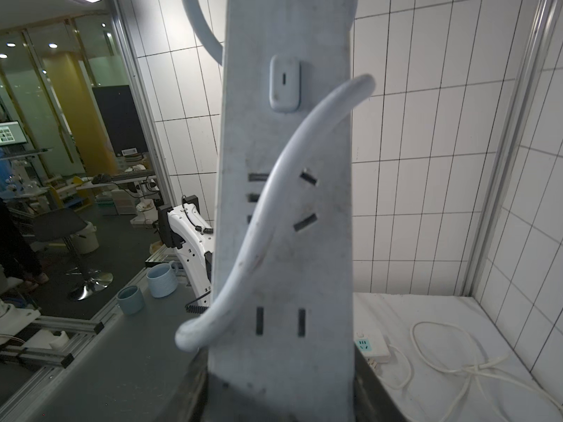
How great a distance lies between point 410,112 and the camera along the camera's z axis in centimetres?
64.0

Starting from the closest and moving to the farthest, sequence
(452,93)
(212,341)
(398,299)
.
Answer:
(212,341) → (452,93) → (398,299)

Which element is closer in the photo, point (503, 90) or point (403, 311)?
point (503, 90)

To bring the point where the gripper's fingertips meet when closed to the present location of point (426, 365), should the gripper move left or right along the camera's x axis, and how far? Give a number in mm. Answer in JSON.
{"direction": "right", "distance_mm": 371}

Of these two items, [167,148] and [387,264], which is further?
[387,264]

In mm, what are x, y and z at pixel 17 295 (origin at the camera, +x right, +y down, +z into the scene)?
(-2053, 613, 1818)

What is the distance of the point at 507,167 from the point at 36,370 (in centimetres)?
143.1

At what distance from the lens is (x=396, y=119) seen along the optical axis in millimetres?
653

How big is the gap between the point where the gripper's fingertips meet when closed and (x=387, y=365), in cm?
67.1

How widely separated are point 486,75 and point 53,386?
1.353 metres

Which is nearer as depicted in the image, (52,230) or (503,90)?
(503,90)

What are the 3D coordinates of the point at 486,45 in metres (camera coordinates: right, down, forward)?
(0.484, -0.365, 0.558)

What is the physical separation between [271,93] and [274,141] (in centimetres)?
1.4

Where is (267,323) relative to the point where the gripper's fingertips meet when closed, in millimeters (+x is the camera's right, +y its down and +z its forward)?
(-4, -19, -25)

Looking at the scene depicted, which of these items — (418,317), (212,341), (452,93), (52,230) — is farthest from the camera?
(52,230)

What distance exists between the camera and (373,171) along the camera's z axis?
71.8cm

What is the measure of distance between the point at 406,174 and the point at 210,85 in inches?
24.69

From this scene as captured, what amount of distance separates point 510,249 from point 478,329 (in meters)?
0.232

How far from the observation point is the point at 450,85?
1.972 ft

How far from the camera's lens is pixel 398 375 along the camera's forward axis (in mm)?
595

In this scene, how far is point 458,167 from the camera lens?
2.227ft

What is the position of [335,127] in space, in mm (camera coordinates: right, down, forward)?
(17, -25, 74)

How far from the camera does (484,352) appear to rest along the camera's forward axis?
62.6cm

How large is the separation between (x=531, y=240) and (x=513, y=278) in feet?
0.377

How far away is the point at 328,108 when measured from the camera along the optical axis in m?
0.071

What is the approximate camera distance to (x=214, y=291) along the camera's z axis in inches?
2.84

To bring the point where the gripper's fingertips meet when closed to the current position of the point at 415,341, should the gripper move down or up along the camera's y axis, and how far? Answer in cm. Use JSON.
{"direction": "down", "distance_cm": 29.3}
